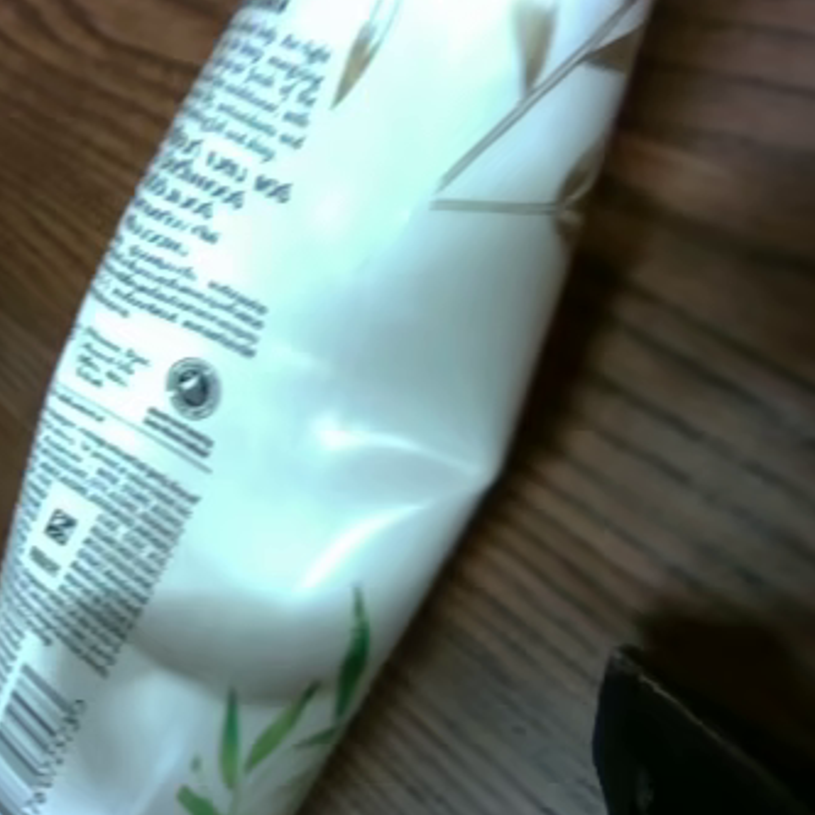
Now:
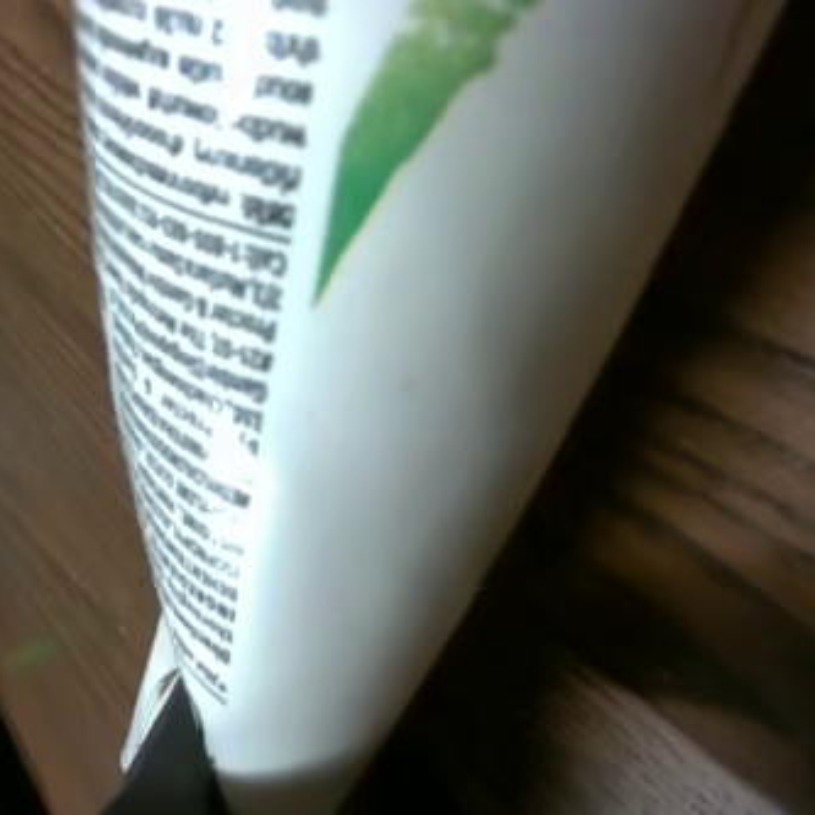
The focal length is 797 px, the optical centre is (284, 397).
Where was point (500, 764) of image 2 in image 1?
out of view
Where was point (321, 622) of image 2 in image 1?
out of view
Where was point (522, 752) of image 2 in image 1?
out of view
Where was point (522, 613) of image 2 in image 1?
out of view
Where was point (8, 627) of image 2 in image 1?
out of view
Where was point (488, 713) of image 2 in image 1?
out of view
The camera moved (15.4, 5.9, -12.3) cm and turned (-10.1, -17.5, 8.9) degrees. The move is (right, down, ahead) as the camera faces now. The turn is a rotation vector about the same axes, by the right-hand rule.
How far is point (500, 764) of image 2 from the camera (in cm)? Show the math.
In image 1: out of view, so can't triangulate
Estimated depth ≈ 10.8 cm
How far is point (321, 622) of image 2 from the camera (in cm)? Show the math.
In image 1: out of view, so can't triangulate
Estimated depth ≈ 6.2 cm
